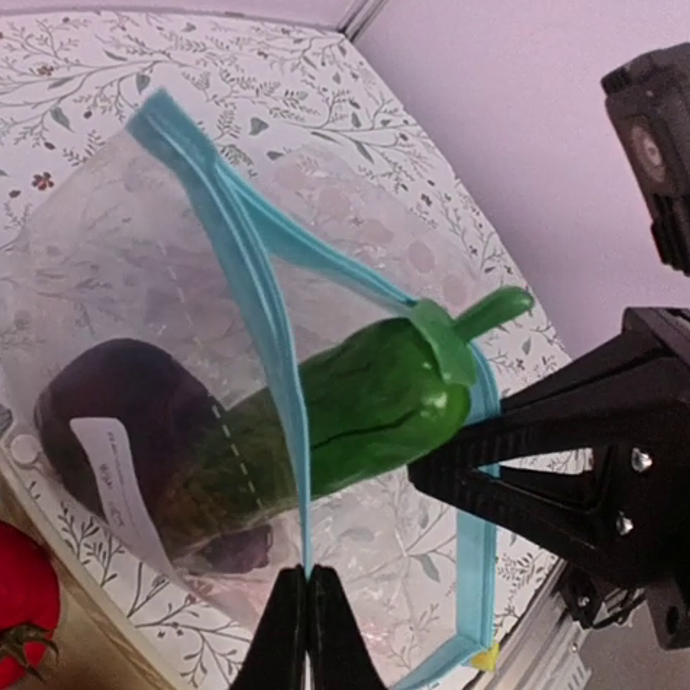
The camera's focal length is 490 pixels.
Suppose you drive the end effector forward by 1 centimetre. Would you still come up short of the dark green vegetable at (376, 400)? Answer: Yep.
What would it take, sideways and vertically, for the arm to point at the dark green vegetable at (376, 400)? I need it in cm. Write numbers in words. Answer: One centimetre right, three centimetres up.
